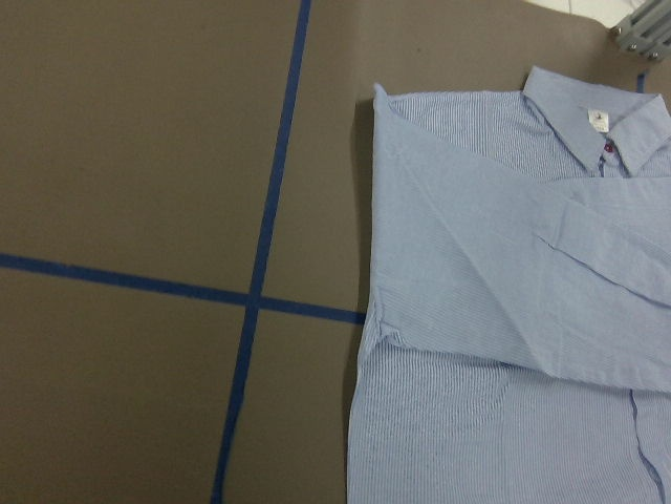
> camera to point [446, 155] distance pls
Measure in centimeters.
about 45.9 centimeters
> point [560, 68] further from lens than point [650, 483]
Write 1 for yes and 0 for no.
1
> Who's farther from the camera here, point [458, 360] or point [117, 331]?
point [458, 360]
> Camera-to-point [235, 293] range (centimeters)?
about 36.9 centimeters
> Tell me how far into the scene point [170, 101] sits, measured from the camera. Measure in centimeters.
about 40.2 centimeters
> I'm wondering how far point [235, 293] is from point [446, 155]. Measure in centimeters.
about 23.5 centimeters
